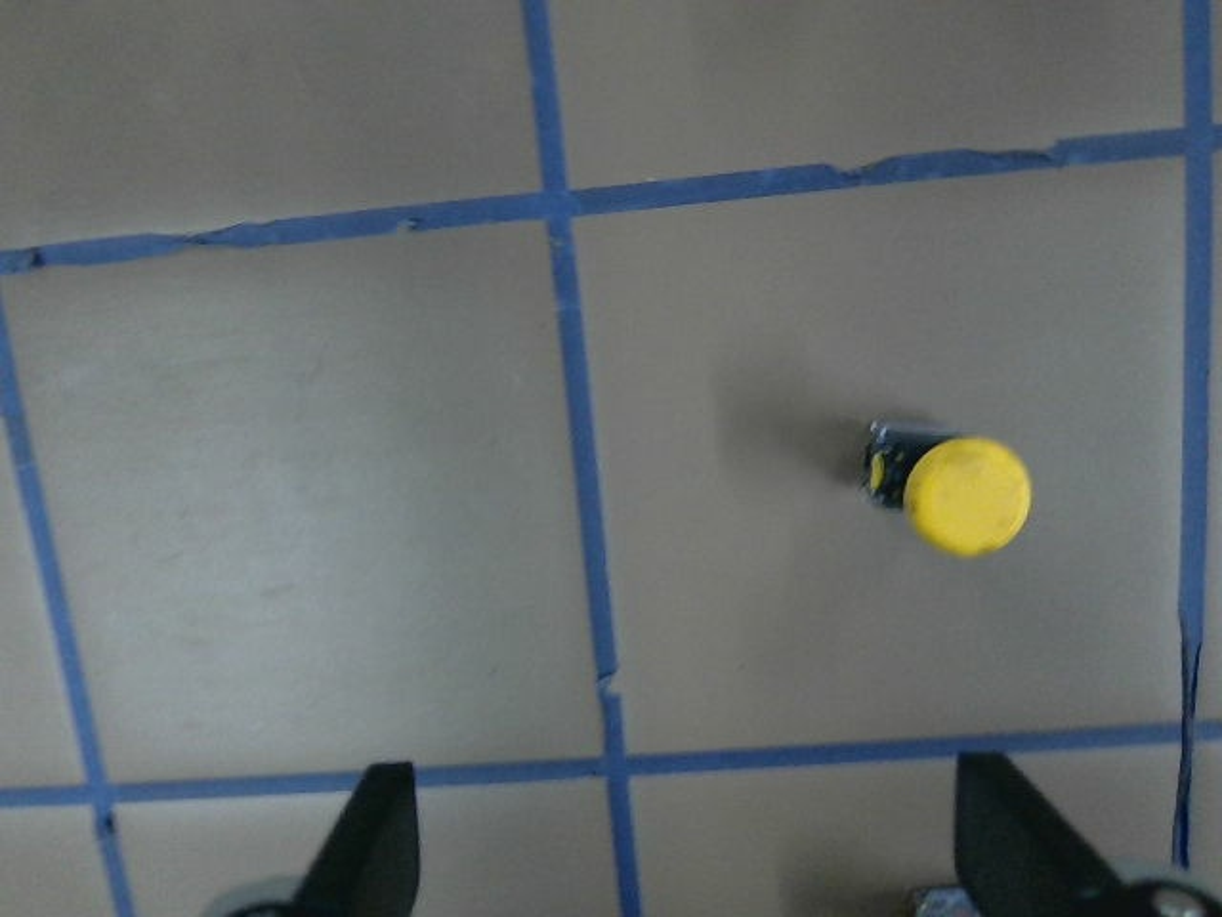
What's the grasp width for the yellow button seen at x=969, y=486, in centimeters? No need to be exact. Tell me briefly.

Something like 4 cm.

depth of the yellow button seen at x=969, y=486
Report lengths in centimeters. No need to be exact. Tell me briefly.

I'd say 28 cm.

